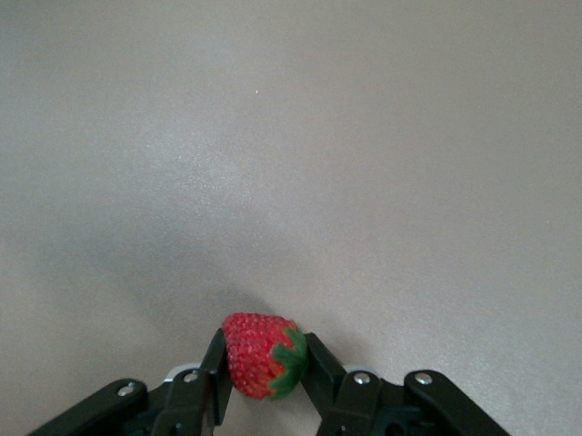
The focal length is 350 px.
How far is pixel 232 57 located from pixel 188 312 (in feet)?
0.48

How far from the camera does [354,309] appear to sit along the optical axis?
0.542 feet

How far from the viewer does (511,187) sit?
175mm

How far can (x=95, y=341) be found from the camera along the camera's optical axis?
169 mm

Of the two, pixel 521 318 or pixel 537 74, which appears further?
pixel 537 74

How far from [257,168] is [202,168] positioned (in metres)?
0.03

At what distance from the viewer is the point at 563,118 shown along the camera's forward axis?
18.3cm

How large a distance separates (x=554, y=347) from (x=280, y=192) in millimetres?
145

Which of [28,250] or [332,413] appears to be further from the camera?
[28,250]

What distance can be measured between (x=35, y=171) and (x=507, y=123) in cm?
25.9

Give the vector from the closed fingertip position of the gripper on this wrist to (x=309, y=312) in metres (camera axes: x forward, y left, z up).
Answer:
(0.002, -0.019, 0.016)

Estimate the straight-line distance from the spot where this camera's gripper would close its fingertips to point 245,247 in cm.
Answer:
4.9

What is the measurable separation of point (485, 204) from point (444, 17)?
0.379 feet

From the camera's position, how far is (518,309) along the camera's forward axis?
16.0 cm

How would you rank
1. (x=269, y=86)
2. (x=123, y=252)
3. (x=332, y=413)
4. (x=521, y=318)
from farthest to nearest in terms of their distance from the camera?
(x=269, y=86) → (x=123, y=252) → (x=521, y=318) → (x=332, y=413)

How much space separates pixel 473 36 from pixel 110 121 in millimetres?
214

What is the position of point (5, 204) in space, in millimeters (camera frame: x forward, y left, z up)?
(191, 158, 8)

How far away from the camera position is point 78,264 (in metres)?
0.18

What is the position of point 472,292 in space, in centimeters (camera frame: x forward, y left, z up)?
(16.3, -8.4, -3.4)

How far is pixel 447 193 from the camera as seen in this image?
0.579 ft

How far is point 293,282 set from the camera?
0.559ft

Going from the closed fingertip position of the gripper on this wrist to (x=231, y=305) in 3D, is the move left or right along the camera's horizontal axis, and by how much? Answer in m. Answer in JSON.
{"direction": "left", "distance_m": 0.019}

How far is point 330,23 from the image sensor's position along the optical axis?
20.9 centimetres

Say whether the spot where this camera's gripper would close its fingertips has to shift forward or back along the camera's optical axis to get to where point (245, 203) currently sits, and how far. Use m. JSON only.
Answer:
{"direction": "forward", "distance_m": 0.019}

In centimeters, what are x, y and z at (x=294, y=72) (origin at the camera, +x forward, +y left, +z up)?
(20.2, 0.0, 8.5)

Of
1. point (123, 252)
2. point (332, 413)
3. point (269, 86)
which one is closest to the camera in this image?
point (332, 413)

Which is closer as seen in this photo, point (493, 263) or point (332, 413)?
point (332, 413)
